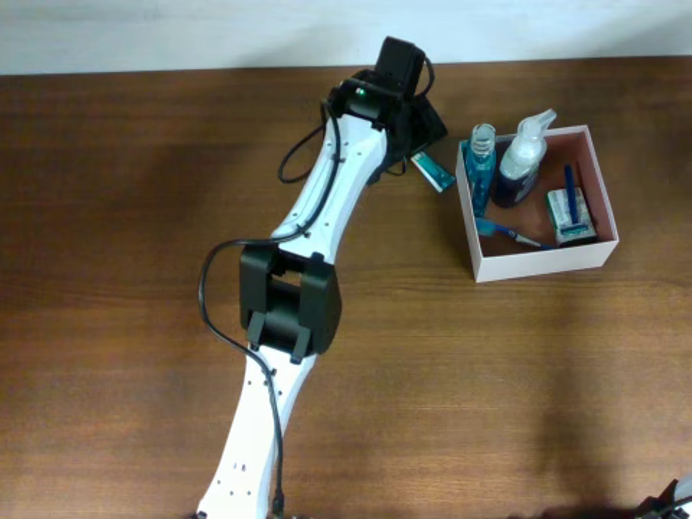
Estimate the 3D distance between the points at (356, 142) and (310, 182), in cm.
6.8
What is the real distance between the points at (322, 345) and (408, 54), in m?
0.360
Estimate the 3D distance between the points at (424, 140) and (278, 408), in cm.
41.7
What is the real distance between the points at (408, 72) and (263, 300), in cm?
33.8
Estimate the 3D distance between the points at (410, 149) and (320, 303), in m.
0.343
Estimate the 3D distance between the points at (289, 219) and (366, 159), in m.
0.110
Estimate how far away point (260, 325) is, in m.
0.671
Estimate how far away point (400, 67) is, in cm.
78.1
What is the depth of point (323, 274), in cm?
62.1
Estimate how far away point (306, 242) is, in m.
0.639
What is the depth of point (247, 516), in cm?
67.2
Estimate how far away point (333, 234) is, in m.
0.653
